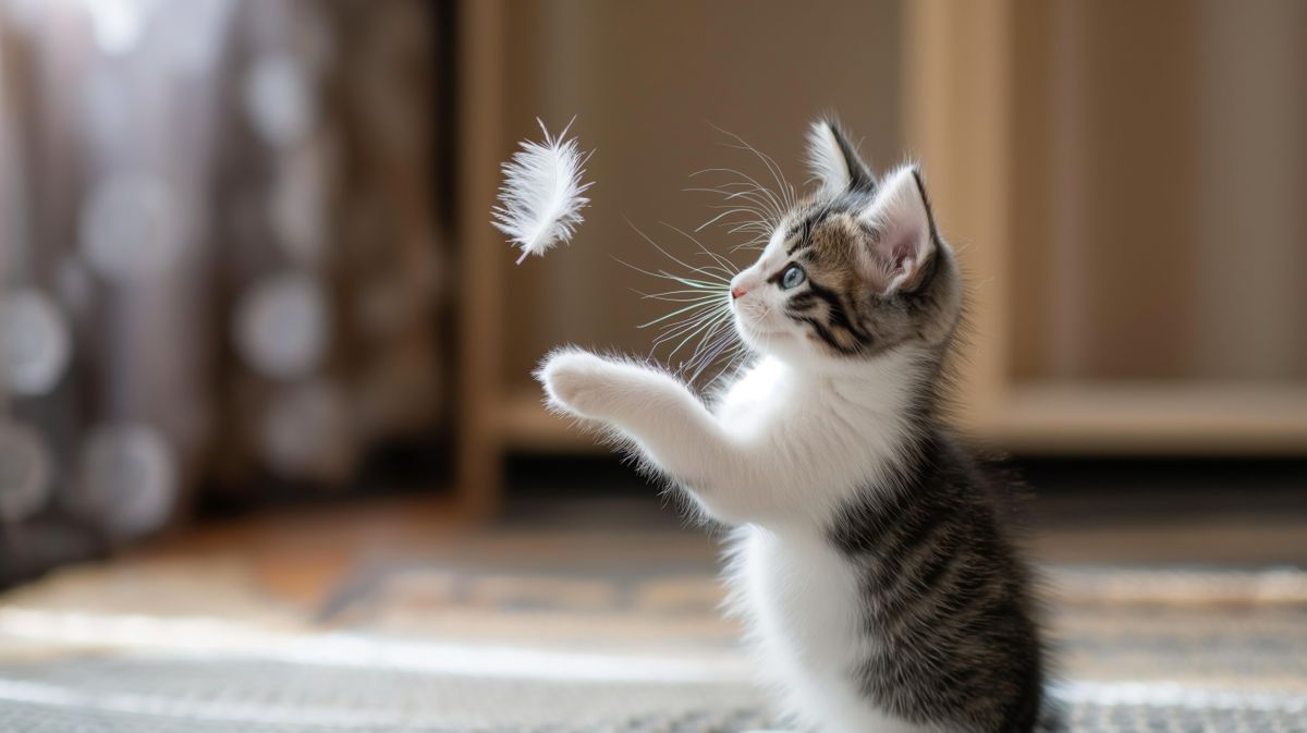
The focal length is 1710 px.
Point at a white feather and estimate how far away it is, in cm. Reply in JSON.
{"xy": [542, 194], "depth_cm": 55.2}
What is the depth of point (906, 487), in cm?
57.1
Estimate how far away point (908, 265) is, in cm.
56.0
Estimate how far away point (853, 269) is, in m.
0.573
